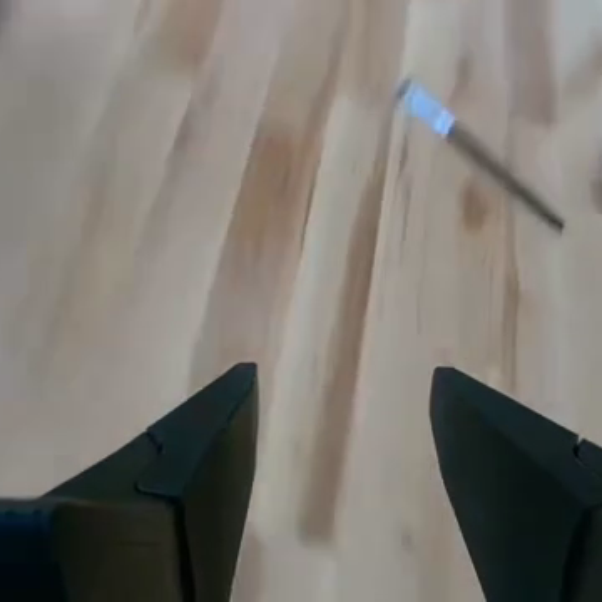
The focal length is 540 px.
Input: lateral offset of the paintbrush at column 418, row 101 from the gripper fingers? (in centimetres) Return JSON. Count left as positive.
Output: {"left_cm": -7.5}
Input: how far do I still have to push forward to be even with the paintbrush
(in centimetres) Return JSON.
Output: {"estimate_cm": 31.8}
